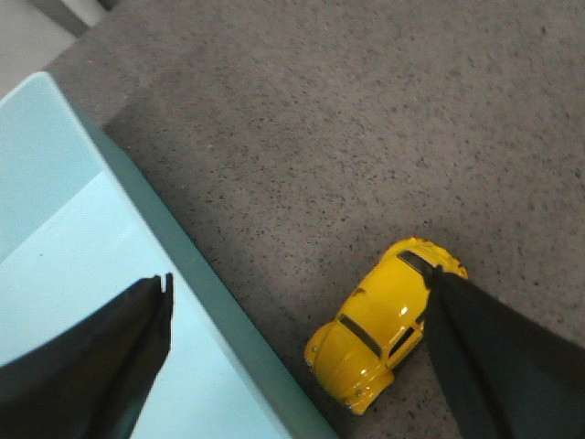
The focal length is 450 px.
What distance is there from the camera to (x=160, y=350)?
10.5 centimetres

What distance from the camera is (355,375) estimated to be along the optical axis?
0.782 feet

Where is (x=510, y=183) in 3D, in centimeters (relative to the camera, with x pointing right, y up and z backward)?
(13.6, 1.0, -28.3)

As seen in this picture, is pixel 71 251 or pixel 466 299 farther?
pixel 71 251

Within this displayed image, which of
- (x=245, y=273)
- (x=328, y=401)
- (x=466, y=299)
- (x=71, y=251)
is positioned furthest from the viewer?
(x=71, y=251)

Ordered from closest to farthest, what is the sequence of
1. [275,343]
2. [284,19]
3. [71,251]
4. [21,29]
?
[275,343]
[71,251]
[284,19]
[21,29]

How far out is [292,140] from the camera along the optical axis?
0.354m

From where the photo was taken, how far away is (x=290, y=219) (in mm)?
325

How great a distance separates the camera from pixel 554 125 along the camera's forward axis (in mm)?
289

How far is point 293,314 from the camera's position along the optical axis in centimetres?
29.4

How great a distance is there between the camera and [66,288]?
0.361 metres

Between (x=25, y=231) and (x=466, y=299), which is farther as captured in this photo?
(x=25, y=231)

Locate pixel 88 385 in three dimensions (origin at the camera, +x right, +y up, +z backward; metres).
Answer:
(-0.034, -0.031, -0.074)

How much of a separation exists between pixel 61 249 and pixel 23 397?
358 mm

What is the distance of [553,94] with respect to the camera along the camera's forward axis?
298 millimetres

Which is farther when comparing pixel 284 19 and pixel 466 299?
pixel 284 19

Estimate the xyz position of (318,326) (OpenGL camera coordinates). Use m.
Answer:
(0.016, -0.081, -0.285)

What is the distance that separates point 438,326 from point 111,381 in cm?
7.0

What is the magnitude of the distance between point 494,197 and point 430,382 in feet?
0.390

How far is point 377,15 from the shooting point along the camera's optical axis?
381 millimetres

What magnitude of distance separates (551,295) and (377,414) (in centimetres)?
11.8

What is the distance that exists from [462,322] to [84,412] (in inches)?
2.84

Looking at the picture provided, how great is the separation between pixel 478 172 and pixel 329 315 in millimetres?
134
